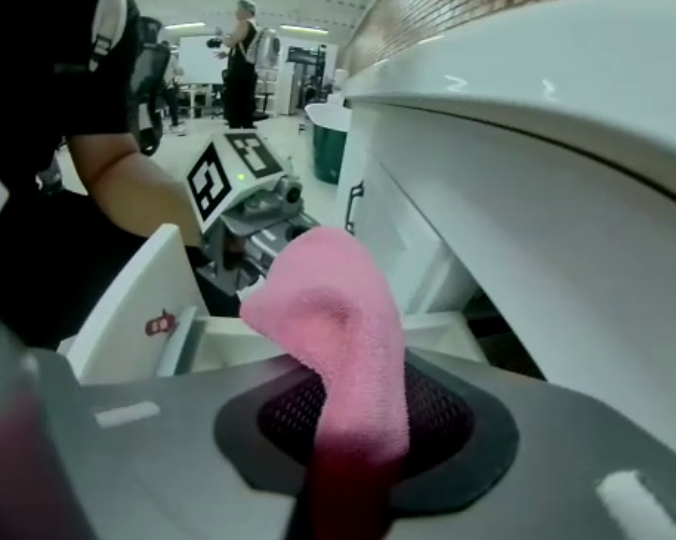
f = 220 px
Operator: What is the true 3D distance from pixel [417, 156] to the cloth at [340, 335] (centimeters)? Number only.
Robot: 19.8
Operator: Pixel [201, 162] is it farther from camera than the cloth at [340, 335]?
Robot: Yes.
Operator: What distance is there between pixel [178, 283] and pixel [348, 339] (centimeters)? Number only.
Robot: 14.3
Operator: For this photo, is pixel [373, 125] or pixel [417, 156] closer to the camera?
Robot: pixel [417, 156]
Operator: distance from camera to pixel [518, 311] (centimeters)? Number only.
Robot: 9.6
Operator: What's the range from the camera to pixel [178, 283] (centimeters)? Number only.
Robot: 15.3
Operator: Am I right that pixel [348, 339] is closer to the camera than pixel [262, 354], or not?
Robot: Yes.
Operator: how far pixel [262, 354] from pixel [518, 311]
I need it in centimeters. Number only.
Robot: 19.4
